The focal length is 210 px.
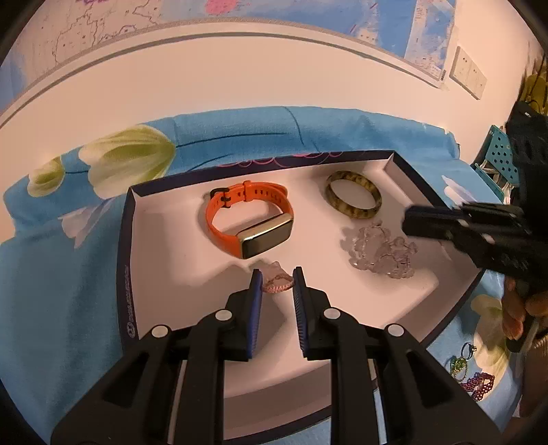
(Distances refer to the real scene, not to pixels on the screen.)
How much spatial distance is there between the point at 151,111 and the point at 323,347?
0.255 m

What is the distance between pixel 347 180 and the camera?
8.67 inches

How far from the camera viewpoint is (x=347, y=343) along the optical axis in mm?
61

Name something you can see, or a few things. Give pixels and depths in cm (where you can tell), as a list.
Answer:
- white tray (164, 246): 14.3 cm
- clear bead bracelet (380, 251)
- small pink ring (276, 281)
- mottled bangle (353, 198)
- orange watch (251, 218)

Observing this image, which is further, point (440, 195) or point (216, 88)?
point (440, 195)

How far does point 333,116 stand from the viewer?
0.253m

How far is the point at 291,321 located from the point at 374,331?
0.063 metres

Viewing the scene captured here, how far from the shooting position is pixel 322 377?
0.101m

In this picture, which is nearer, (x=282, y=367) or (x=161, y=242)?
(x=282, y=367)

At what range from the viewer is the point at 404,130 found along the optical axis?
1.008 feet

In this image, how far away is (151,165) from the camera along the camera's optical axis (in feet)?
0.675

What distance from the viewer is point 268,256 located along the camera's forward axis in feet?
0.493

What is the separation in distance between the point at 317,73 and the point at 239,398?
32.3 cm

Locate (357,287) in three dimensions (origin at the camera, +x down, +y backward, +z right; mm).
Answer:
(50, -143, 60)

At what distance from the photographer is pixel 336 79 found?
0.227m

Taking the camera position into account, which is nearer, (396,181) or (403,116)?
(396,181)

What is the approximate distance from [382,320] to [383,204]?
4.91 inches

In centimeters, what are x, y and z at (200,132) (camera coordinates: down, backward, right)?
(-9.7, -20.6, -8.2)
